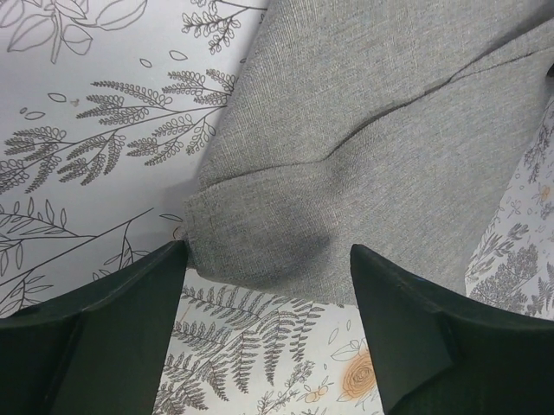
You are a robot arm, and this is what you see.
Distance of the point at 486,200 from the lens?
9.5 in from the camera.
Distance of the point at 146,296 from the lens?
4.1 in from the camera.
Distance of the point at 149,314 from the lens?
4.2 in from the camera.
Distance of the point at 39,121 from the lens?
4.8 in from the camera.
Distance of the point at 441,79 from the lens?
7.9 in from the camera.
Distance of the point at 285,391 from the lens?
8.8 in from the camera.
